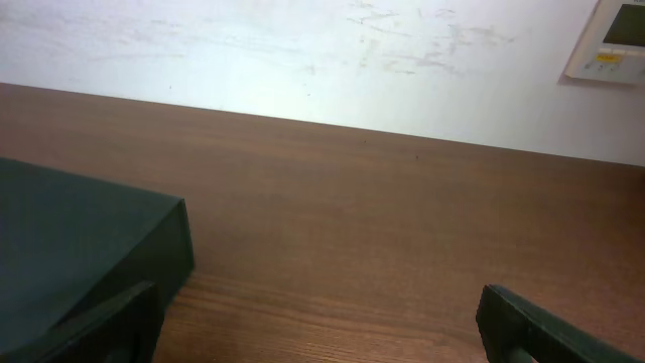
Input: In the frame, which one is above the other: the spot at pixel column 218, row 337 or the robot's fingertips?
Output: The robot's fingertips.
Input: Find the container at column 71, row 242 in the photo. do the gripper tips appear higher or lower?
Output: Lower.
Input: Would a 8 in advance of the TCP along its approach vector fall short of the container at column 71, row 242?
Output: No.
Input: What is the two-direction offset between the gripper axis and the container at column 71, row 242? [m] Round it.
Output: 0.17 m left / 0.06 m down.
